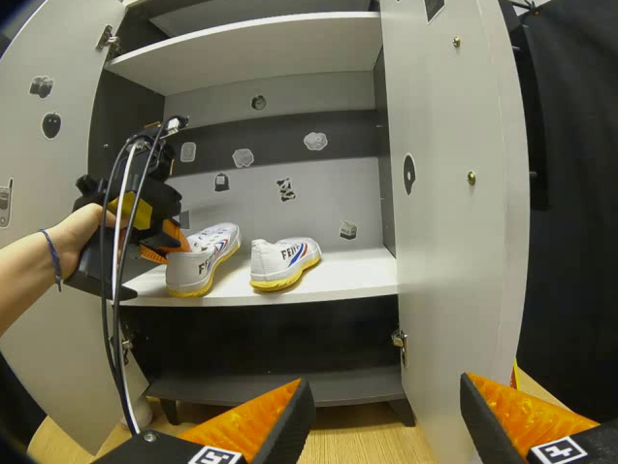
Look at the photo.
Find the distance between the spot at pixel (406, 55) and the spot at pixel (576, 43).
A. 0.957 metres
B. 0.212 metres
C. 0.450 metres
A. 0.957 metres
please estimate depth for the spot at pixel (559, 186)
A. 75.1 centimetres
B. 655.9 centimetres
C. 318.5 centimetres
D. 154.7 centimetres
A. 75.1 centimetres
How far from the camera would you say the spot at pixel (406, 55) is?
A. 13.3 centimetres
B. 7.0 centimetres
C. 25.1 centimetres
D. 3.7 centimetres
C. 25.1 centimetres
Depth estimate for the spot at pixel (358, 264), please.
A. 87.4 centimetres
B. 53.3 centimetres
B. 53.3 centimetres
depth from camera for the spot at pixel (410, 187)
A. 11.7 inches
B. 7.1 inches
A. 11.7 inches
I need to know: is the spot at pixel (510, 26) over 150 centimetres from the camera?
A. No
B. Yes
A. No
